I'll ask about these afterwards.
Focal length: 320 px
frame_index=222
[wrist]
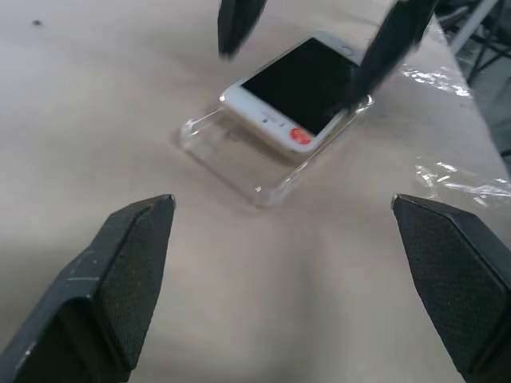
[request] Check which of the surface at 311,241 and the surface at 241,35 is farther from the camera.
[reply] the surface at 241,35
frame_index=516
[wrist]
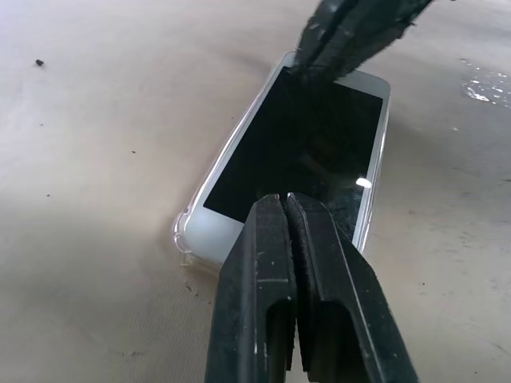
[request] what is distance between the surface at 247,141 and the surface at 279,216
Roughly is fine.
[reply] 2 inches
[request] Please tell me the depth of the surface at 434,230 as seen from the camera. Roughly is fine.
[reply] 5 inches
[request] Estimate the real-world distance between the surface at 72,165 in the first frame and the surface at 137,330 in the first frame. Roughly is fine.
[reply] 4 inches
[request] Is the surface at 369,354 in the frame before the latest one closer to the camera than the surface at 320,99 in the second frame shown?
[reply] yes
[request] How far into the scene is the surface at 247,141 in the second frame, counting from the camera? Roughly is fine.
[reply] 5 inches
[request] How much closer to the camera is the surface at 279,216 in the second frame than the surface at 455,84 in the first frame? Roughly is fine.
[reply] 7 inches
